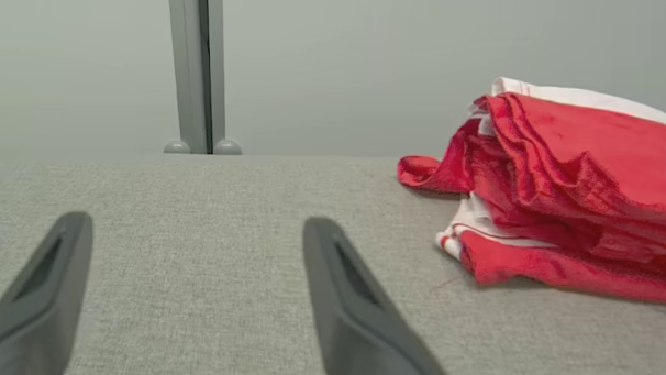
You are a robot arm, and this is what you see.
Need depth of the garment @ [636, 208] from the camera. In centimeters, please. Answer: It's roughly 28.3 cm from the lens.
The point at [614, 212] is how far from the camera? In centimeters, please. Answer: I'd say 28.7 cm.
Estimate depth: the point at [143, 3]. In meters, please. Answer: 0.628 m, roughly.
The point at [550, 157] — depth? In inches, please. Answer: That's 12.1 in.
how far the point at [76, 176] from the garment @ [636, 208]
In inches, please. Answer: Roughly 13.7 in in a straight line.
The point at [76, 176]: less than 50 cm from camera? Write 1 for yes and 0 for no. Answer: 1
